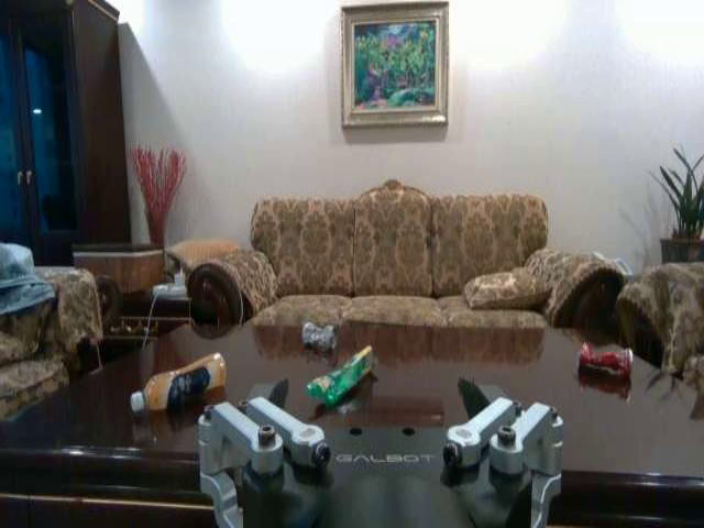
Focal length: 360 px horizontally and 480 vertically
Q: What's the camera's distance to the table at pixel 627,422? In m, please.
A: 0.74
Q: camera-to-white scrap at pixel 319,336 minus camera-to-green wrapper at pixel 339,377? In m, please.
A: 0.38
Q: Give me the range from the camera to point 552,226. In m, please.
A: 2.67
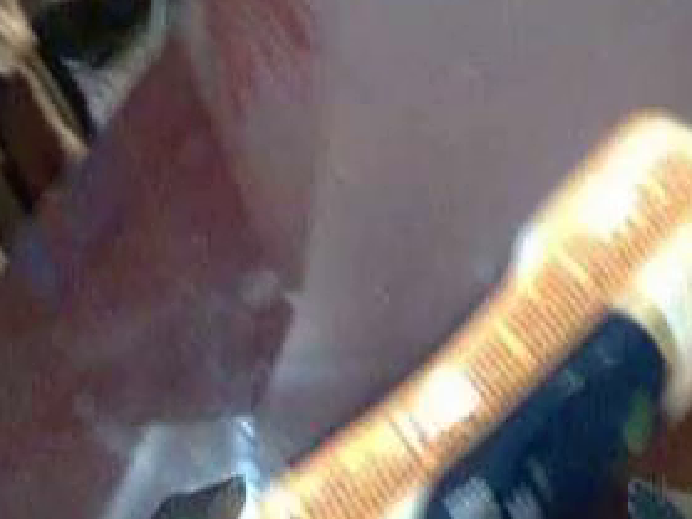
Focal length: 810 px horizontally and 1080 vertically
Q: What's the camera's distance to point 274,420? In m, please.
A: 0.35
Q: camera-to-point 527,112 minus camera-to-point 331,420? In m, please.
A: 0.10
Q: Give me the range from the camera to point 494,63. In m, please.
A: 0.48
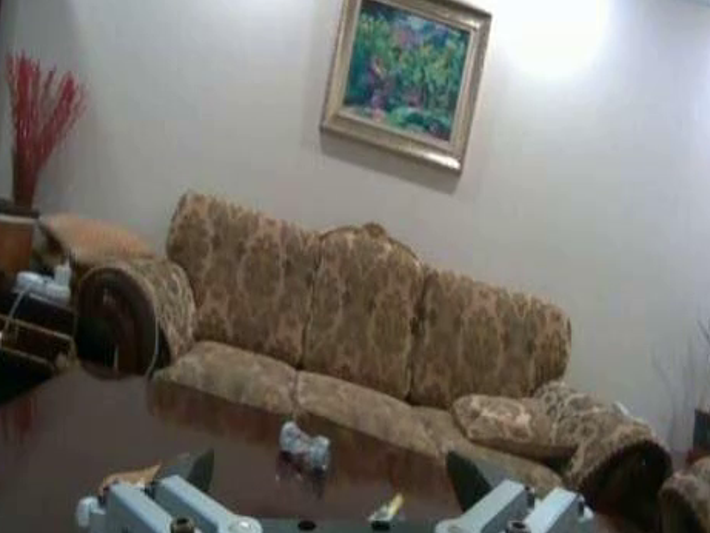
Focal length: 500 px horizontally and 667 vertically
Q: What's the camera's distance to the white scrap at pixel 304,445? In m, please.
A: 1.20
Q: Give me the range from the camera to point 452,85. In m, please.
A: 2.87
